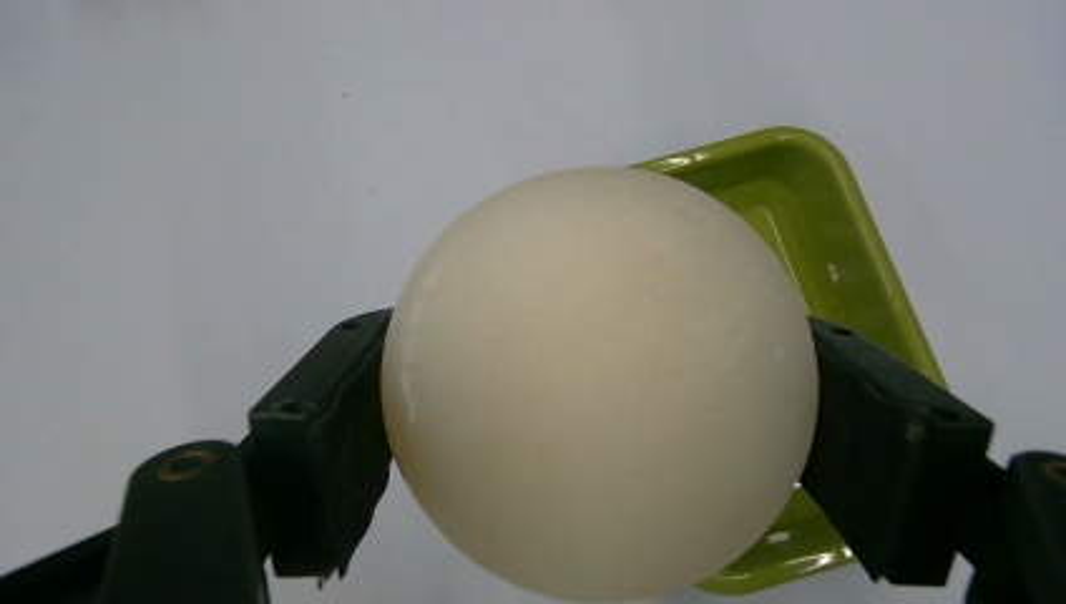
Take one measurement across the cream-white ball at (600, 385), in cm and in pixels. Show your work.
True span ≈ 6.2 cm
Endpoints: (383, 385), (815, 385)
Apparent span = 815 − 383 = 432 px
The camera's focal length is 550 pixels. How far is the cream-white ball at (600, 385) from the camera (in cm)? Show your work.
Depth = focal length × true span ÷ apparent span = 550 × 6.2 ÷ 432 = 7.9 cm
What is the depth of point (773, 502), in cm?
7.8
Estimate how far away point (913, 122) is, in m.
0.206
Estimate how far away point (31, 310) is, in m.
0.211
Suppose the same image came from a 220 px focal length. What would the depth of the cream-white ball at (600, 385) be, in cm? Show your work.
Depth = focal length × true span ÷ apparent span = 220 × 6.2 ÷ 432 = 3.2 cm
